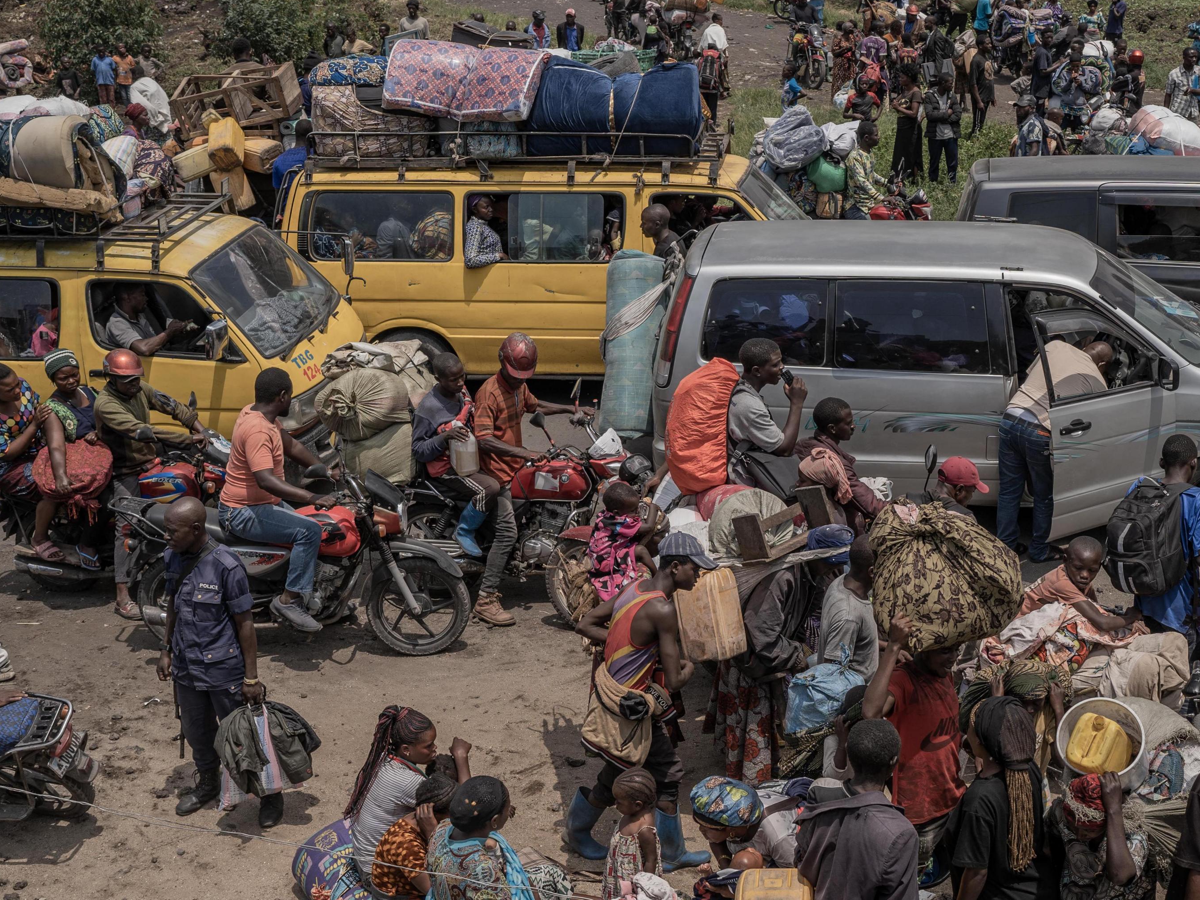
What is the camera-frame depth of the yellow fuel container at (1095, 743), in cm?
501.2
